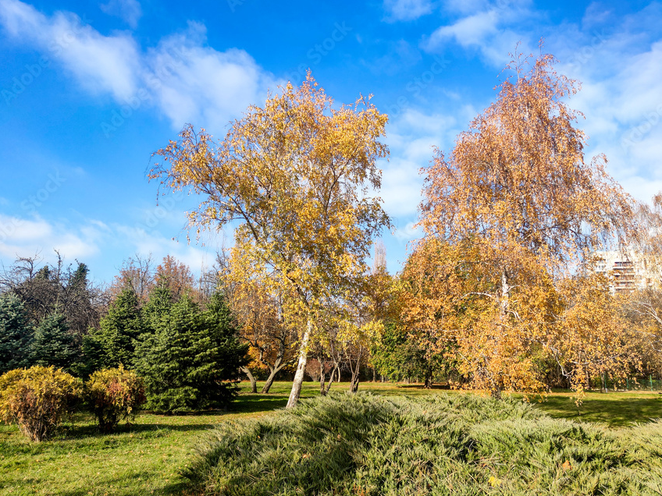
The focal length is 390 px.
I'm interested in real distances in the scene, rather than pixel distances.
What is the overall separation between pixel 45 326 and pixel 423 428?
14591mm

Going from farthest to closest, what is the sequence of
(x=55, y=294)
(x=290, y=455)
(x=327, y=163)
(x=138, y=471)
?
(x=55, y=294) → (x=327, y=163) → (x=138, y=471) → (x=290, y=455)

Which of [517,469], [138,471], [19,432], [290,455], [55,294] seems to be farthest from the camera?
[55,294]

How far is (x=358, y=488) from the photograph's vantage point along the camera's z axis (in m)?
4.30

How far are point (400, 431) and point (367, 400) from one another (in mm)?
1045

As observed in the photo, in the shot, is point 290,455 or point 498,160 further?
point 498,160

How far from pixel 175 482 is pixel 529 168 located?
11.1 m

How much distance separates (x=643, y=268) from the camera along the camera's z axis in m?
23.0

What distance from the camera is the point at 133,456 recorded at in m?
7.81

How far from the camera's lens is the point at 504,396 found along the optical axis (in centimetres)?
899

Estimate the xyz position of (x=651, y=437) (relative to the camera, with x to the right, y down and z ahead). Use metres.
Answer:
(3.71, 2.19, 4.27)

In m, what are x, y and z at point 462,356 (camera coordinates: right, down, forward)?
(3.47, 2.86, 10.01)

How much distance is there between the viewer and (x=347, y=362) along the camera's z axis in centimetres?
3216

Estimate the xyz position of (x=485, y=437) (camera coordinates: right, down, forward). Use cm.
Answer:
(192, 235, 469)

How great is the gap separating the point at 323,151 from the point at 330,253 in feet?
11.5

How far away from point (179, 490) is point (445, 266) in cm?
829

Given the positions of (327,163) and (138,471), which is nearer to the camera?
(138,471)

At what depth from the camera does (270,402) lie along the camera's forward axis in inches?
743

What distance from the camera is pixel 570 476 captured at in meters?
3.74

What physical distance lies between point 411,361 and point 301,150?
21.5m

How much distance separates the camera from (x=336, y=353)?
2621 cm

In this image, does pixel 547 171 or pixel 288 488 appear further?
pixel 547 171

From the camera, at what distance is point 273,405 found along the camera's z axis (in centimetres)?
1801
